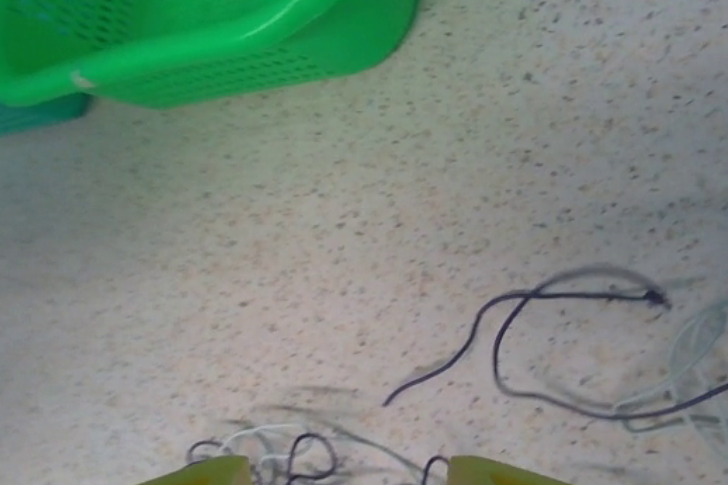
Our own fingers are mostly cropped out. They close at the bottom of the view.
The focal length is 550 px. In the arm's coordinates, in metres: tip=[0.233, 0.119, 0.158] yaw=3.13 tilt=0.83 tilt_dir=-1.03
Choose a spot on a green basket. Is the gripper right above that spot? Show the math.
Green basket: at (146, 20)
Spot straight below the gripper: (531, 434)
Error right in the picture: about -0.226 m
Error up in the picture: about 0.264 m
Picture right, in the arm's axes = (cos(yaw), sin(yaw)) = (cos(3.13), sin(3.13)) = (-1.000, 0.012)
Picture up, in the arm's axes = (-sin(yaw), cos(yaw)) = (-0.012, -1.000)
Move = error right * picture right + error up * picture up = -0.226 * (-1.000, 0.012) + 0.264 * (-0.012, -1.000) = (0.223, -0.267) m
Goal = tip + move = (0.233, 0.119) + (0.223, -0.267) = (0.456, -0.148) m
Distance to move = sqrt(0.223^2 + (-0.267)^2) = 0.348 m
Lined up (within 0.02 m)? 0.348 >= 0.02, so no
